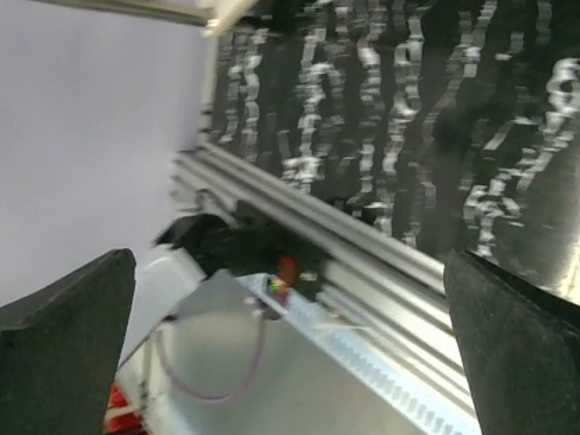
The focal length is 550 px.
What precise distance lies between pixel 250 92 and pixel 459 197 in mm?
363

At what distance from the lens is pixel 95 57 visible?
0.787 meters

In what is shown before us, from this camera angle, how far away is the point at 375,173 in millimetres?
581

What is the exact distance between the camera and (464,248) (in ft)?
1.645

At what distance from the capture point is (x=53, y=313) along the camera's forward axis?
0.103 m

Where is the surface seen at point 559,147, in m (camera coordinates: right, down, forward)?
(0.212, -0.055, 0.423)

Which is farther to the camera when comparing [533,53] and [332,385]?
[332,385]

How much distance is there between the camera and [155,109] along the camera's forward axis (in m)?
0.875

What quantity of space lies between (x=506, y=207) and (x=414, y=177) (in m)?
0.102

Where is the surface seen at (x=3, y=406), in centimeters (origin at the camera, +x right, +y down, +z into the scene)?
(-4.5, 2.9, 8.6)

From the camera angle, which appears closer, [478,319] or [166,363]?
[478,319]

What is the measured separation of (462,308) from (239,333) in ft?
2.333

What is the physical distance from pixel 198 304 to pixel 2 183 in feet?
1.156

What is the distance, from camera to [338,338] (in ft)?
2.115

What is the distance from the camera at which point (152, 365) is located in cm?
109.3

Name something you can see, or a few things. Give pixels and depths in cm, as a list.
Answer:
- silver rail (400, 269): 56.6 cm

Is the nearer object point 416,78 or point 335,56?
point 416,78

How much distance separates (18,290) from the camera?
2.840ft
